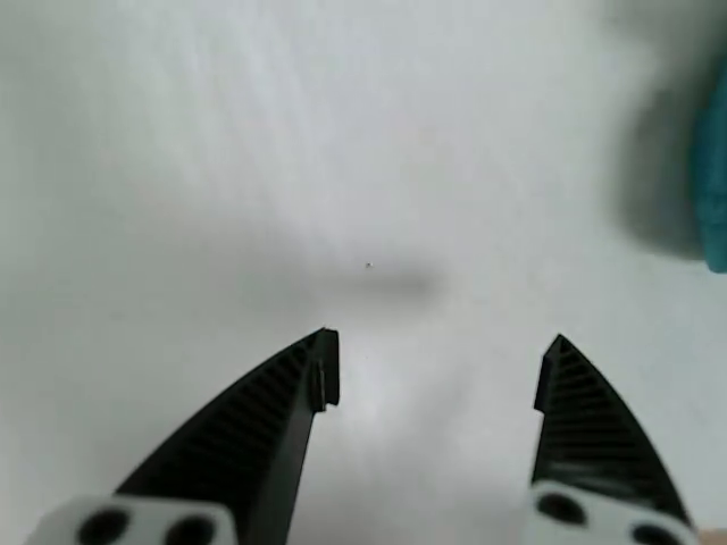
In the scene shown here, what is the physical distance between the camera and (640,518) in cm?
7.2

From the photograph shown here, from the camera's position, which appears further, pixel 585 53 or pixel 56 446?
pixel 56 446

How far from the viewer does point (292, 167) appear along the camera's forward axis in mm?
149

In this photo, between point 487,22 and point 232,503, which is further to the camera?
point 487,22

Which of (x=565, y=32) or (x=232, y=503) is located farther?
(x=565, y=32)

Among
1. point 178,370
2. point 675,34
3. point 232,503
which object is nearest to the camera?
point 232,503

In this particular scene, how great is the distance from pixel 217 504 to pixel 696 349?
14.2 cm

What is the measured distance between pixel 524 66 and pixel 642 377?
0.319 ft

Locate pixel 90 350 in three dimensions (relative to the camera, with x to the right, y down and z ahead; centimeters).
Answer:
(-8.7, 2.8, 17.4)

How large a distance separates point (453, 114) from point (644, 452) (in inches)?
3.61

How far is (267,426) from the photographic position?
96 millimetres

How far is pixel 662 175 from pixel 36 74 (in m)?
0.18

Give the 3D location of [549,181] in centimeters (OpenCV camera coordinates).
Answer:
(5.4, -2.3, 14.2)

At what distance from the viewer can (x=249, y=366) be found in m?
0.17

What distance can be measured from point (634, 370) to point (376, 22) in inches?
4.90

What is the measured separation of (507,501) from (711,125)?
0.13 m

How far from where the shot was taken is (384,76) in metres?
0.14

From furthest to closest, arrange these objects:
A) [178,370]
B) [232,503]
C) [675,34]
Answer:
1. [178,370]
2. [675,34]
3. [232,503]

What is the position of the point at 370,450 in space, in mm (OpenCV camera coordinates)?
(7, 62, 175)

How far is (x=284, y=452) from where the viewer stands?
95 mm

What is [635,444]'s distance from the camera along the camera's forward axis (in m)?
0.09

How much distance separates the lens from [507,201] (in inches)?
5.71

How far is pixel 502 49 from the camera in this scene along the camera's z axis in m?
0.13
